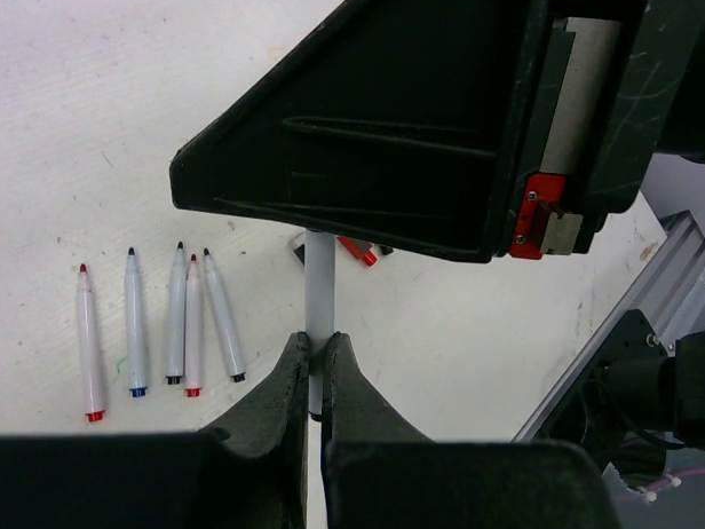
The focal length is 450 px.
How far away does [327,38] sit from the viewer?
3.63 inches

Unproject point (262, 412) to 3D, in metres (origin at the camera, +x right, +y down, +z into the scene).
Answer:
(-0.017, 0.027, 0.082)

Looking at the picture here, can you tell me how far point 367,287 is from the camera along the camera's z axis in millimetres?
341

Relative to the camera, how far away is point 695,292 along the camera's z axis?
53.4 centimetres

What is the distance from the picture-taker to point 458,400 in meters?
0.355

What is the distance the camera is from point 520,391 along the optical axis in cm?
38.6

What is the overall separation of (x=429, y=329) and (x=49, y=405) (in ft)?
0.841

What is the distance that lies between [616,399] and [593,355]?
0.052m

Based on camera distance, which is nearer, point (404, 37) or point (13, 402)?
point (404, 37)

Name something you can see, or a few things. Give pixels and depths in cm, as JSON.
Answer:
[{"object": "white pen", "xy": [319, 283], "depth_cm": 12.9}]

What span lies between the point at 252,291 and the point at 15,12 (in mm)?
225

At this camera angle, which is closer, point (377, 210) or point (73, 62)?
point (377, 210)

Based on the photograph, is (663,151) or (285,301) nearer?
(663,151)

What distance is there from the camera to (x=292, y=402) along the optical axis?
3.46 inches

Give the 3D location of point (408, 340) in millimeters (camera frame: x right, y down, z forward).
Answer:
(43, 59, 346)

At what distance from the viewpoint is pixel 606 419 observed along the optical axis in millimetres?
394

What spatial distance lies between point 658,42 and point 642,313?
0.493m

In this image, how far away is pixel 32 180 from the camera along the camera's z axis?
258mm
